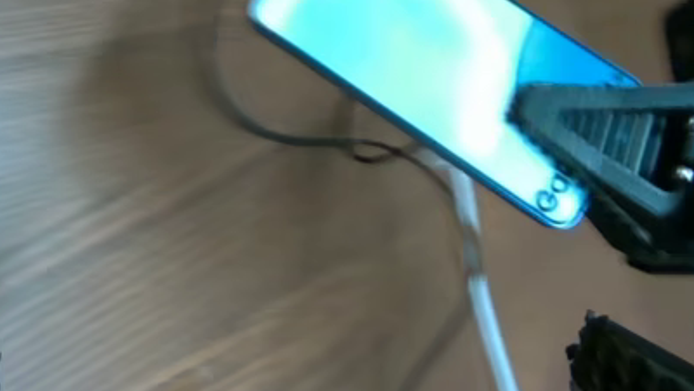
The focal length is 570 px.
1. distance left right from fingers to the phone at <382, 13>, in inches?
1.9 inches to the right
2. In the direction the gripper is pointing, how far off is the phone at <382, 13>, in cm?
~17.1 centimetres
